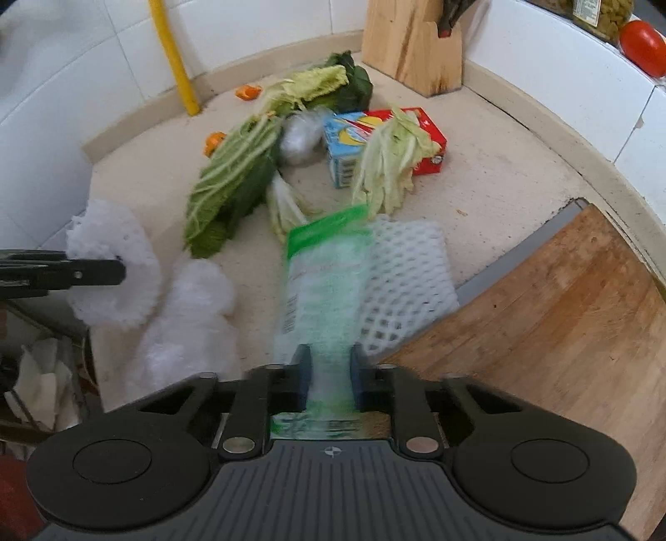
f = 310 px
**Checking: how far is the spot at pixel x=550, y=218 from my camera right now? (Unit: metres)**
0.241 meters

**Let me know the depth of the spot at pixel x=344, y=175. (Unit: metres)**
0.253 meters

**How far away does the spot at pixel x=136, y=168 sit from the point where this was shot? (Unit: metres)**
0.322 meters

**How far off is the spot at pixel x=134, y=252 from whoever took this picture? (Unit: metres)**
0.187 meters

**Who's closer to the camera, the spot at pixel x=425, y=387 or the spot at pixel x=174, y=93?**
The spot at pixel x=425, y=387

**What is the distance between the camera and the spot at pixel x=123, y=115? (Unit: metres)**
0.335 meters

